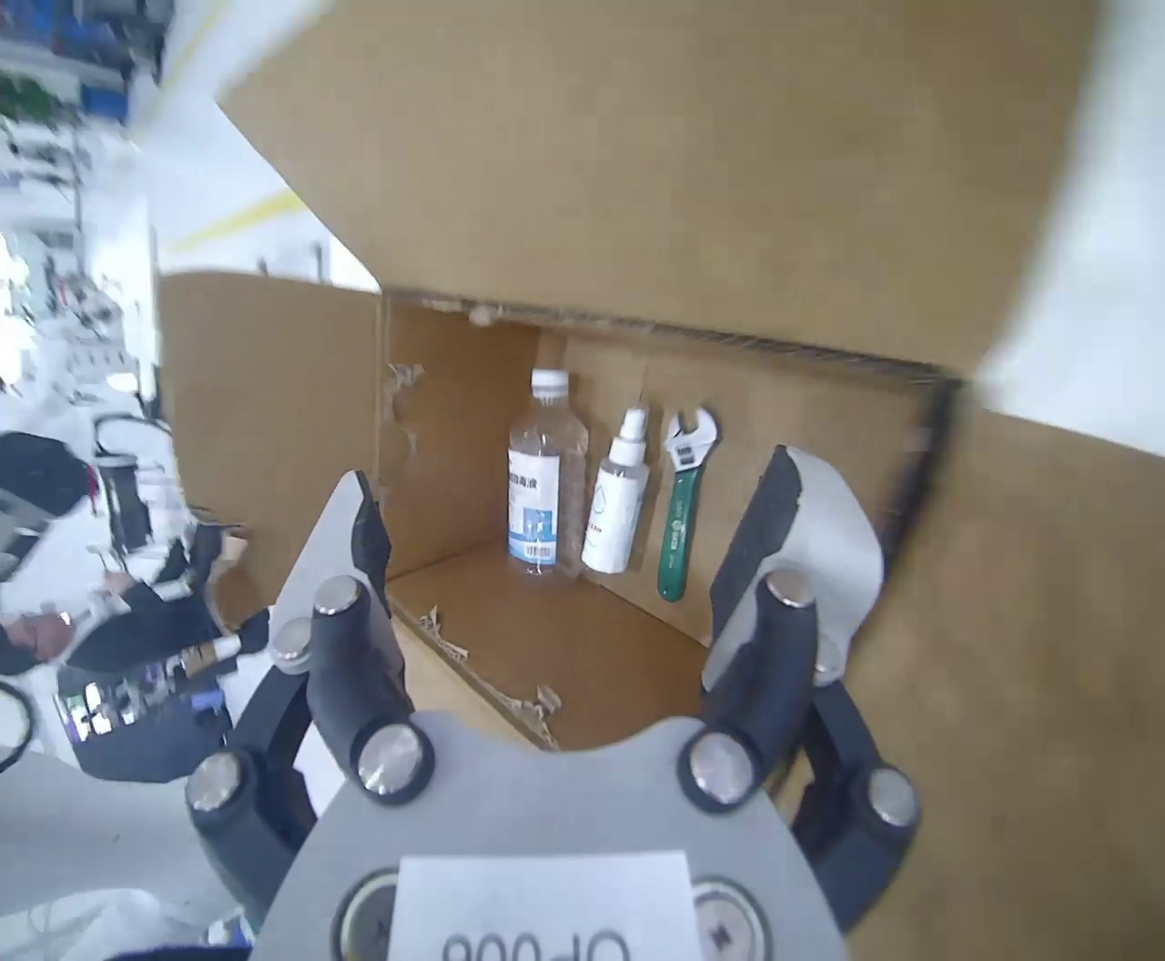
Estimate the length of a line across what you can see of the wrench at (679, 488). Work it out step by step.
Physical size ≈ 14.5 cm
Opposite edges: (658, 590), (697, 410)
Size in the image = sqrt((697 - 658)^2 + (590 - 410)^2) = 184 px
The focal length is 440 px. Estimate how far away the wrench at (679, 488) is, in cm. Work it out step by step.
Depth = focal length * physical size / size in the image = 440 * 14.5 / 184 = 34.7 cm
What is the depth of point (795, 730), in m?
0.065
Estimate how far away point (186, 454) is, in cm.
25.5
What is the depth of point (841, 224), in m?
0.093
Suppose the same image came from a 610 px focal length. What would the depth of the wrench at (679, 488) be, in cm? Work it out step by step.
Depth = focal length * physical size / size in the image = 610 * 14.5 / 184 = 48.1 cm
